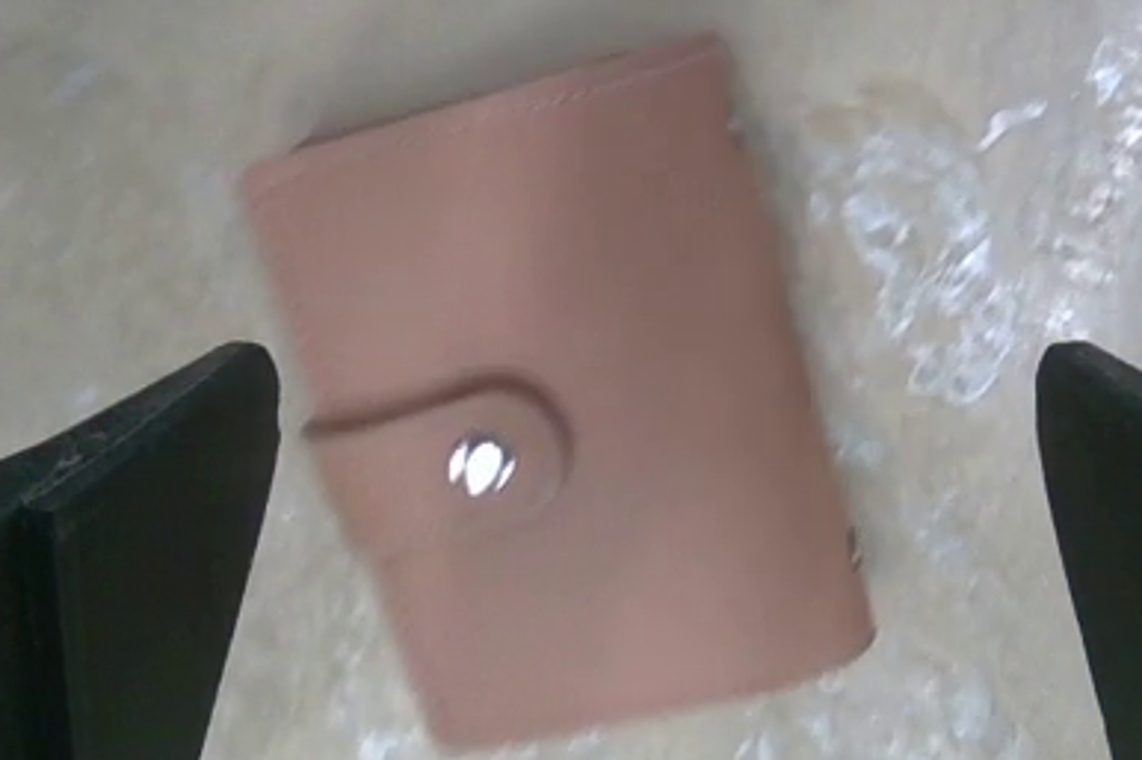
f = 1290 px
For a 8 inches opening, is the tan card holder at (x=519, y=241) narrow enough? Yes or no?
Yes.
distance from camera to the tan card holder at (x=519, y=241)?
8.0 inches.
